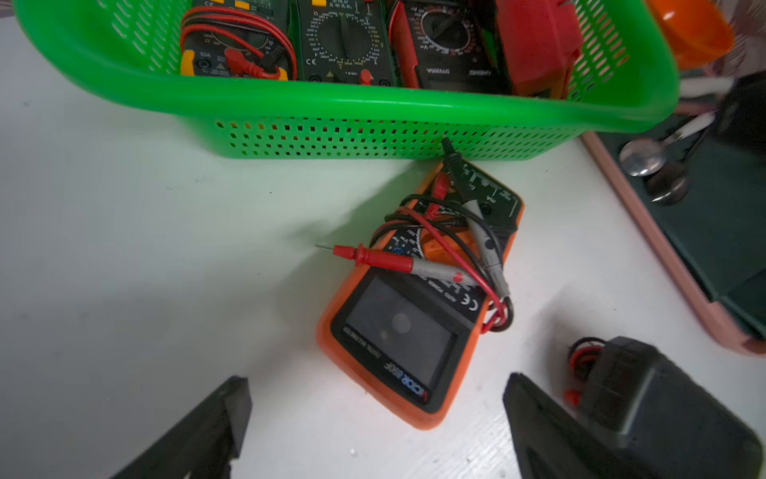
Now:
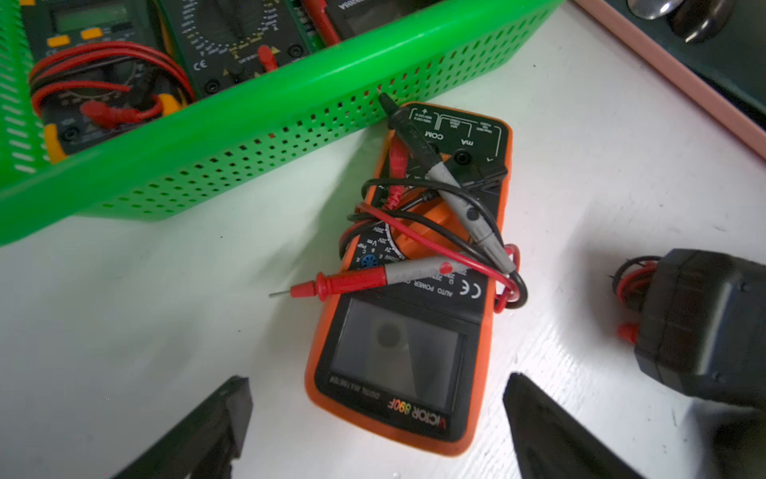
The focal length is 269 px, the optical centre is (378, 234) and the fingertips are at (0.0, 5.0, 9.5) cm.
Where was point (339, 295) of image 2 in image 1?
[368, 268]
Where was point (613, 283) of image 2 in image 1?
[568, 352]
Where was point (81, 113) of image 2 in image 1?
[222, 52]
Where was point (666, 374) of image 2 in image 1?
[598, 429]
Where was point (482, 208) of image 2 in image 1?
[496, 244]
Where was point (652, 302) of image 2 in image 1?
[596, 371]
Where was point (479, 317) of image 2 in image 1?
[471, 325]
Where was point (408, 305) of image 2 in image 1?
[419, 296]
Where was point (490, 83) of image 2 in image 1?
[514, 170]
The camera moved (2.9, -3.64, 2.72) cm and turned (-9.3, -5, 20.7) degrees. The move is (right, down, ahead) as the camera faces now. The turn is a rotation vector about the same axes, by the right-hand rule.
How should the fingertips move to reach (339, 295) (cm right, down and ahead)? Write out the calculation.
In image 1: (368, 268)
Lens distortion: small
With the camera's turn undone = (368, 268) rotated by (9.3, 5, -20.7) degrees = (396, 222)
Parallax in y = 222 - 295 = -73 px
Pixels from centre = 222 - 234 = -12 px
Depth = (focal length * move down - pixels from centre * move ahead) / parallax = (269 * (-3.64) - (-12) * 2.72) / (-73) = (-979.16 - (-32.64)) / (-73) = -946.52 / (-73) = 13.0 cm
Right of the camera = (x - centre x) * depth / focal length = (339 - 378) * 13.0 / 269 = -1.9 cm
Down from the camera = (y - centre y) * depth / focal length = (295 - 234) * 13.0 / 269 = 2.9 cm
From the fingertips = (right, down, depth) - fingertips = (-1.9, 2.9, 13.0) - (0.0, 5.0, 9.5) = (-1.9, -2.1, 3.5) cm
Between the fingers? no
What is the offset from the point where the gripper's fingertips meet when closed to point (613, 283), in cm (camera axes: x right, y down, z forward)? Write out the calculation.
In image 1: (568, 352)
Lens distortion: small, but non-square pixels can throw off triangulation
Estimated depth ≈ 16.6 cm
Right of the camera ≈ 14.6 cm
Down from the camera ≈ 2.9 cm
From the fingertips = (right, down, depth) - fingertips = (14.6, 2.9, 16.6) - (0.0, 5.0, 9.5) = (14.6, -2.1, 7.1) cm
Between the fingers? no
